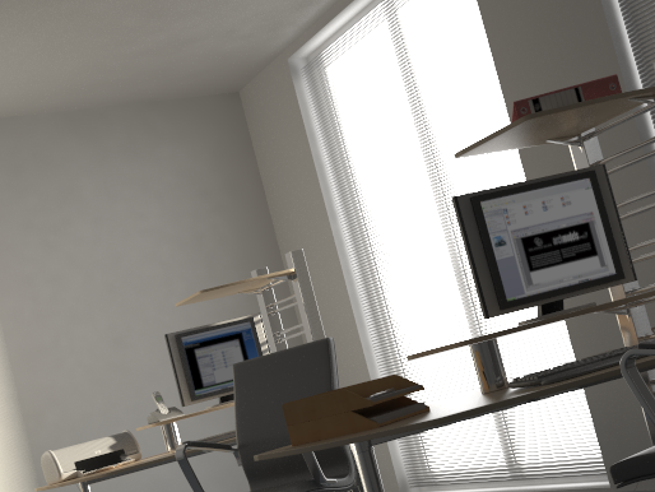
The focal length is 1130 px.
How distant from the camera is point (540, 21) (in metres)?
5.13

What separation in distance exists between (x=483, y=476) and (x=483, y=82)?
2268mm

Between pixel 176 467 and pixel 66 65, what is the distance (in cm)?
258

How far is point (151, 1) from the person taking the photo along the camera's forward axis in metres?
5.92

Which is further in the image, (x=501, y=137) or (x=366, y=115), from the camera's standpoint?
(x=366, y=115)

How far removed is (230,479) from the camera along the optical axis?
24.2 ft

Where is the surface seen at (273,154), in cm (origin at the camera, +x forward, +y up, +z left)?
(772, 62, 37)

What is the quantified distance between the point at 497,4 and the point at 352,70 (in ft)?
5.15

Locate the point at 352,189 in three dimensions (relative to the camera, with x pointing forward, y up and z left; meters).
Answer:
(7.06, 0.35, -0.16)

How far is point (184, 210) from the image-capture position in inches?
301

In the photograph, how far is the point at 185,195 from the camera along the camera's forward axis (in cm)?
767

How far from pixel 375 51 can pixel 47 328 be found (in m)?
2.64

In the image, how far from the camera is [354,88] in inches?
269

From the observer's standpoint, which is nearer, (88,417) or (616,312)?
(616,312)

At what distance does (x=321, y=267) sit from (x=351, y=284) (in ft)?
1.04

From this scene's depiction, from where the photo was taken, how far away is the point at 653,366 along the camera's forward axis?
2883mm

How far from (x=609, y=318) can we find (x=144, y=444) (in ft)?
11.0

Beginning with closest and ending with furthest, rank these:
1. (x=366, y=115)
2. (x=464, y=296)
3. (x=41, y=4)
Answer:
(x=41, y=4)
(x=464, y=296)
(x=366, y=115)

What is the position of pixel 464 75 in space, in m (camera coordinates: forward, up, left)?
(6.01, 0.90, -0.73)

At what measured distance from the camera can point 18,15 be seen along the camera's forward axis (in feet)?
18.6

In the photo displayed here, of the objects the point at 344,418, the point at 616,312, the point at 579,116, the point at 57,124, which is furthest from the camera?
the point at 57,124

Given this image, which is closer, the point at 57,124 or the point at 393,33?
the point at 393,33

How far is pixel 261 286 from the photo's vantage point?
20.1 ft
